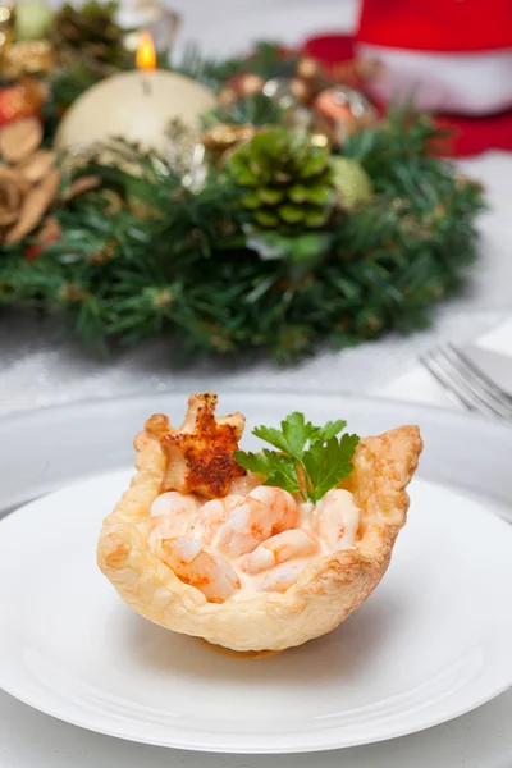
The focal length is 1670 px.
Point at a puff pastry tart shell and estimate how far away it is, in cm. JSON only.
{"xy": [264, 609], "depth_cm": 46.8}
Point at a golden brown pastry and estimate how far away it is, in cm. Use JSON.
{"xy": [251, 536], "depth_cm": 49.1}
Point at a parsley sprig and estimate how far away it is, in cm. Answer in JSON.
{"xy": [302, 456], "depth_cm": 51.4}
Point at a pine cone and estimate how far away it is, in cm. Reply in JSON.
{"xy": [284, 181], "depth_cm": 75.3}
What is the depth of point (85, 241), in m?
0.763
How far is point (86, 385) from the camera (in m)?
0.773
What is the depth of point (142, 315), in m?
0.746
